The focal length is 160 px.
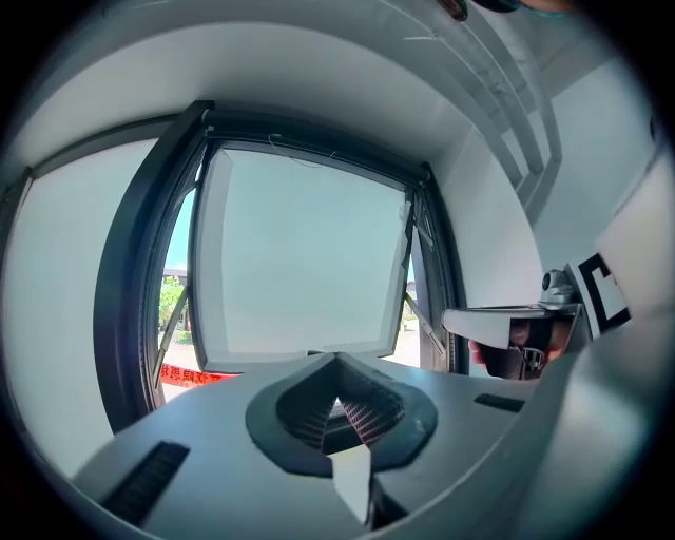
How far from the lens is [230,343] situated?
462 mm

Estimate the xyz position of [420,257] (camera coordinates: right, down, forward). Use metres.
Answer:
(0.351, -0.048, 0.641)

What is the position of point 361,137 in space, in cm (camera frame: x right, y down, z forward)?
(8.7, -50.6, 50.8)

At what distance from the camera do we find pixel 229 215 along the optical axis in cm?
43.2

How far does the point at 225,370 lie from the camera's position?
0.426 meters

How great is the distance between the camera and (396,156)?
510mm

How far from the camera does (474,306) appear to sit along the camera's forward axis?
425 millimetres

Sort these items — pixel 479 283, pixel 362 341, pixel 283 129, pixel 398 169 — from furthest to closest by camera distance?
pixel 362 341, pixel 398 169, pixel 479 283, pixel 283 129

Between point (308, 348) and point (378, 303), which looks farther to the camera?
point (378, 303)

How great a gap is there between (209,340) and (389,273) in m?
0.742

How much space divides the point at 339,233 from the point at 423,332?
555mm

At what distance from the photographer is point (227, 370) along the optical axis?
430 millimetres

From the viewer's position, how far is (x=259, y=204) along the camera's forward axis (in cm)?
46.5

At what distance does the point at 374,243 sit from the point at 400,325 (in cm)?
38.6

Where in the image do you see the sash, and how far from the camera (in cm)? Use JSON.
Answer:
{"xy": [305, 253], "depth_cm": 53.7}

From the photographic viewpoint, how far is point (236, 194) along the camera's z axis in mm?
434

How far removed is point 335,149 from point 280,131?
0.579ft

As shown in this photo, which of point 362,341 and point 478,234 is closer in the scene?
point 478,234
